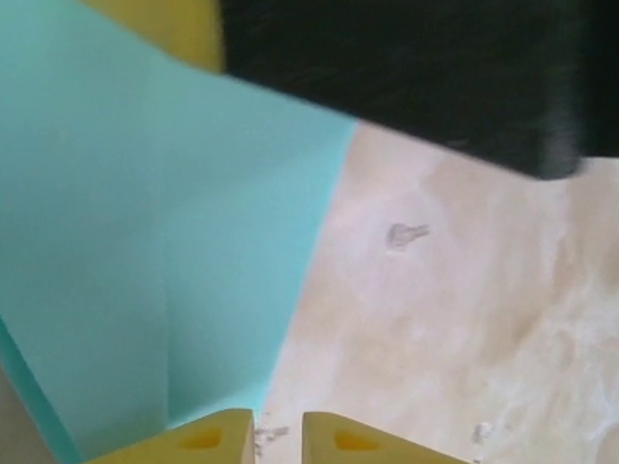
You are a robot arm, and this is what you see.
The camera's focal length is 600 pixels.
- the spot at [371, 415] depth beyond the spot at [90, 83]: 5.4 centimetres
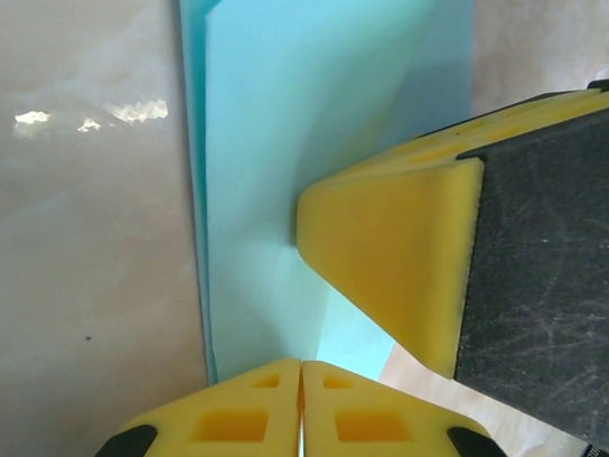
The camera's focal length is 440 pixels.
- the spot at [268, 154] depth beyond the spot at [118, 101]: 2.1 centimetres
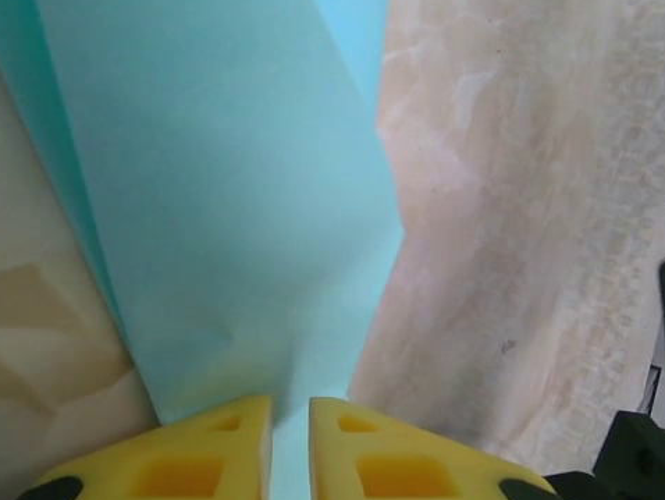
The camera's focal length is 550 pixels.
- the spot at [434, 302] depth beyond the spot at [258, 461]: 7.8 centimetres
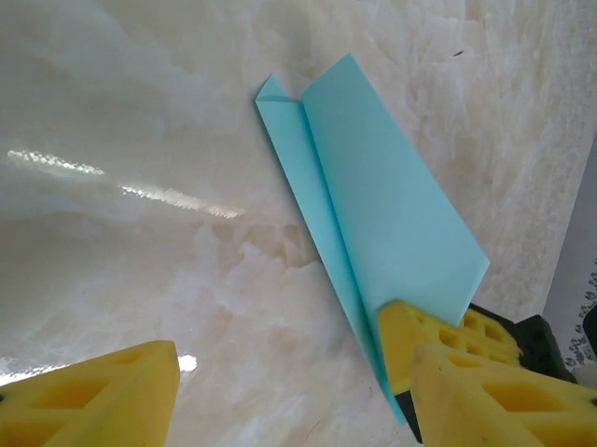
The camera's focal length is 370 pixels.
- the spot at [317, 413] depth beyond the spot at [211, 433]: 5.2 centimetres
